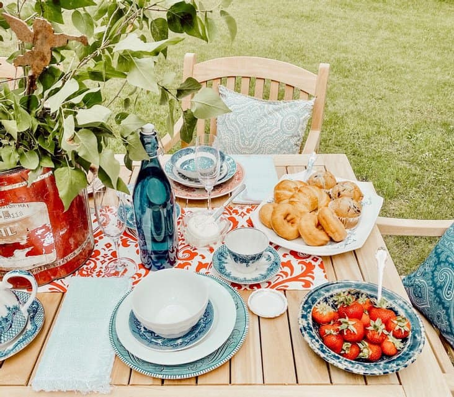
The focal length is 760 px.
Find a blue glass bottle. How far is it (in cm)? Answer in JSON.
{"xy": [155, 208], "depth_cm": 156.0}
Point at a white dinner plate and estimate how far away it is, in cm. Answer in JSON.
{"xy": [331, 246], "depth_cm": 168.3}
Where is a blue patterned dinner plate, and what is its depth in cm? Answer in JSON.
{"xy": [193, 365], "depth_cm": 139.0}
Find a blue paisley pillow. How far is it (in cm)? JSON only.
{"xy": [435, 286], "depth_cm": 183.0}
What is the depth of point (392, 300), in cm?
149.6
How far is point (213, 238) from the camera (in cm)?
170.7
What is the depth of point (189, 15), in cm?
135.1
